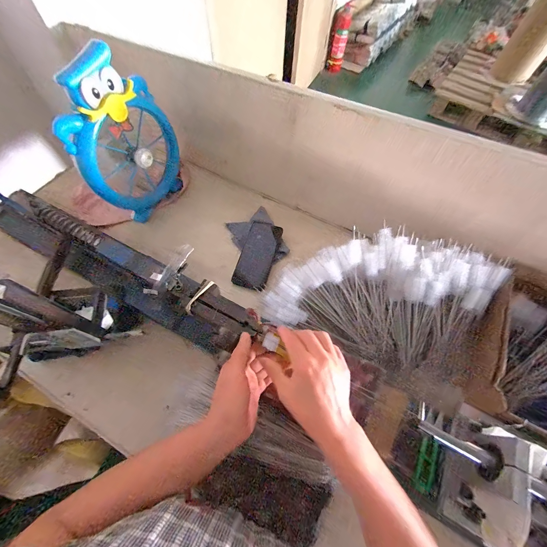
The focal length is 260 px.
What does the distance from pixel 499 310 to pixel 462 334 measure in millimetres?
74

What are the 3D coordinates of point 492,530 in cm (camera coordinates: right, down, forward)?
(26.8, 31.4, 31.2)

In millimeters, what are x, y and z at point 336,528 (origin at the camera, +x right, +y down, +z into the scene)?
(101, 408, 408)

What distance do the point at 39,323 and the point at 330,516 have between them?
53.3cm

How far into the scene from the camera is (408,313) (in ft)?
1.490

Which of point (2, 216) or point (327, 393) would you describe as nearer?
point (327, 393)

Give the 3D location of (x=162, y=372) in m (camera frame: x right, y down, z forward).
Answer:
(-0.209, 0.188, 0.483)

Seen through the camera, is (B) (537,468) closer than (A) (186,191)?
Yes

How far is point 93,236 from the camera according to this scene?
546 mm

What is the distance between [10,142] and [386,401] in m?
1.412

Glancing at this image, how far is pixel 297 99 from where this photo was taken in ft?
1.521

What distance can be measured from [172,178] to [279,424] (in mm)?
619

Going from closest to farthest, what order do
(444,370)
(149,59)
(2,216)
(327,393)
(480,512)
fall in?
(327,393), (480,512), (444,370), (149,59), (2,216)

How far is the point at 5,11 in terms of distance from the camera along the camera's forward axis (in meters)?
0.684

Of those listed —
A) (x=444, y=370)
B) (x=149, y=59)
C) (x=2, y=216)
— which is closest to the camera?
(x=444, y=370)

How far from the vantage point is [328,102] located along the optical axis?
440 millimetres

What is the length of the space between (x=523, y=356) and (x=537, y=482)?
0.752 ft

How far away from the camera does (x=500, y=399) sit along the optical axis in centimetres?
38.4

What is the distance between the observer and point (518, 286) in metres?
0.512

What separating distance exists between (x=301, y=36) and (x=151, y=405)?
2.426m

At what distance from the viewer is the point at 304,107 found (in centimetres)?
46.9

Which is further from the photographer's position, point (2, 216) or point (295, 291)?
point (2, 216)

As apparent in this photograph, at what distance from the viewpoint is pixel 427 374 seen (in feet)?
1.480
